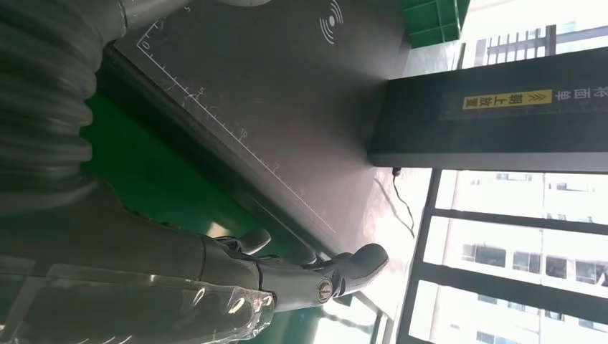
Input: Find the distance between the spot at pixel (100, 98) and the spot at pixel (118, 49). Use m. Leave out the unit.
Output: 0.045
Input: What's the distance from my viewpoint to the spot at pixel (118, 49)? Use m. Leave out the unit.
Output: 0.191
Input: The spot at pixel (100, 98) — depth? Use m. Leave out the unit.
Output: 0.216
